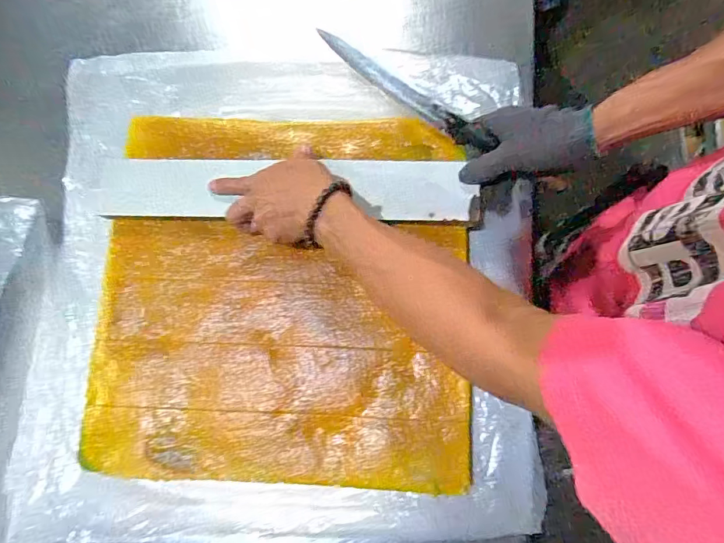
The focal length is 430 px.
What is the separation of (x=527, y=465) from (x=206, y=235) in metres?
0.451

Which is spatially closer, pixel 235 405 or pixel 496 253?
pixel 235 405

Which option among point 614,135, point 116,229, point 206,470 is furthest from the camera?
point 116,229

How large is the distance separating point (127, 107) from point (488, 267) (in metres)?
0.530

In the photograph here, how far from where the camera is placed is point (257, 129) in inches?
21.50

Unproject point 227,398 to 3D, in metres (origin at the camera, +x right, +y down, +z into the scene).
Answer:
(-0.151, 0.142, 0.477)

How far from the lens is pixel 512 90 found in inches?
21.44

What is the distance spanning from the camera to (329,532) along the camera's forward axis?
0.467m

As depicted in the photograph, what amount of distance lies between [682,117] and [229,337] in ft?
1.664

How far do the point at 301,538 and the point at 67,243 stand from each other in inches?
18.23

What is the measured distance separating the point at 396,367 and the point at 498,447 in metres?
0.145

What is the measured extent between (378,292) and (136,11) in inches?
23.81

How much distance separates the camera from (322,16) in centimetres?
61.9

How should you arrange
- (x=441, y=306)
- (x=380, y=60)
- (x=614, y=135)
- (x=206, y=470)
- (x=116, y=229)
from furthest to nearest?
1. (x=380, y=60)
2. (x=116, y=229)
3. (x=206, y=470)
4. (x=614, y=135)
5. (x=441, y=306)

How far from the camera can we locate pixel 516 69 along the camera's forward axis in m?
0.542

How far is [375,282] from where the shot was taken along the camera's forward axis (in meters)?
0.337

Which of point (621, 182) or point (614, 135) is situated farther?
point (621, 182)

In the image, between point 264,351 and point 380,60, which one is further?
point 380,60

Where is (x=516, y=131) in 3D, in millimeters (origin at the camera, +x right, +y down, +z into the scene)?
(166, -150, 455)

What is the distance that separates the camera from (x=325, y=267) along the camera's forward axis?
0.501 metres

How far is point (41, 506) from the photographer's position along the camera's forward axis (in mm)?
476

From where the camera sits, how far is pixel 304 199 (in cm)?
39.9

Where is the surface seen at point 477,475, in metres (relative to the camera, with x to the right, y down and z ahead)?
(0.127, 0.225, 0.469)
